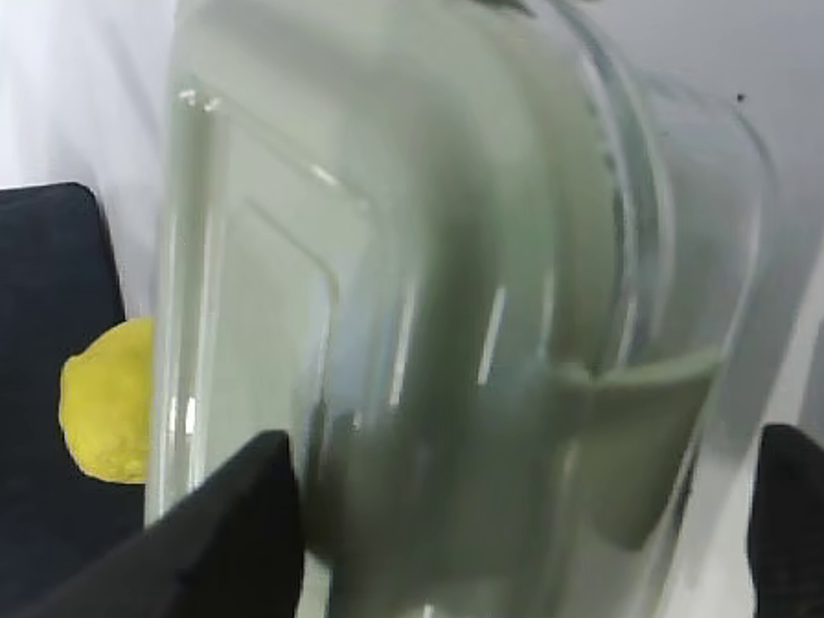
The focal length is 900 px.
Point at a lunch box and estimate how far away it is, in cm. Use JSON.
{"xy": [451, 352], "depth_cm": 9.0}
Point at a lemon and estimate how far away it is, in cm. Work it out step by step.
Pixel: (105, 403)
Endpoints: (105, 331), (105, 480)
Apparent size = 480 - 331 = 149 px
Physical size ≈ 4.7 cm
Distance = focal length * physical size / apparent size = 900 * 4.7 / 149 = 28.4 cm
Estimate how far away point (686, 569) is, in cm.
15.1
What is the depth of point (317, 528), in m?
0.11
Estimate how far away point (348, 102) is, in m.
0.10
